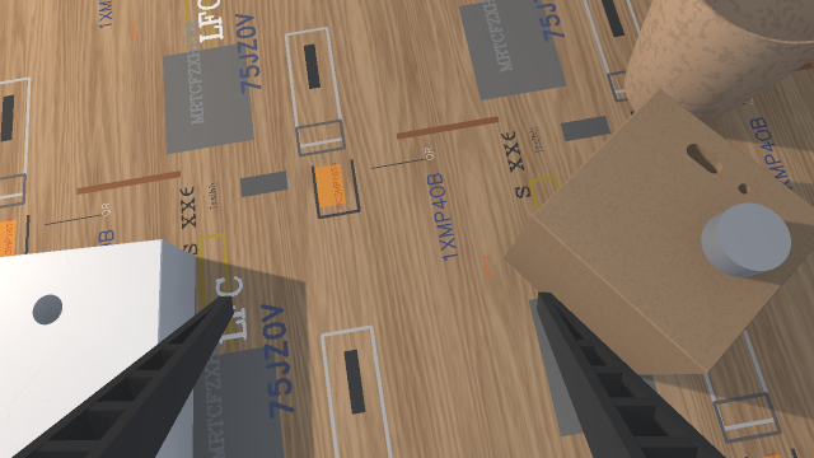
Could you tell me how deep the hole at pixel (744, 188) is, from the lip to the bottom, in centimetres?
0.5 cm
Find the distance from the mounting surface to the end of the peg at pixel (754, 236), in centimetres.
1.1 cm
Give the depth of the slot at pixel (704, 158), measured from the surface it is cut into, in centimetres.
0.9 cm
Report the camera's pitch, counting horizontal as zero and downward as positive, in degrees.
74 deg
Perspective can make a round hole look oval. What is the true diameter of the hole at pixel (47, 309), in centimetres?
1.4 cm
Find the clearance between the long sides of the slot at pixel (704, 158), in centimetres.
0.7 cm
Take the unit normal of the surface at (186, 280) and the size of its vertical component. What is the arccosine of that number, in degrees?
90 deg
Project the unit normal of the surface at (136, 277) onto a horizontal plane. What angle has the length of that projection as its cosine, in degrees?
90 deg
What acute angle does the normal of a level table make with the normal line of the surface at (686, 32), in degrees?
86 deg
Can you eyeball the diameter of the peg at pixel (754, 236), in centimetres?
2.5 cm
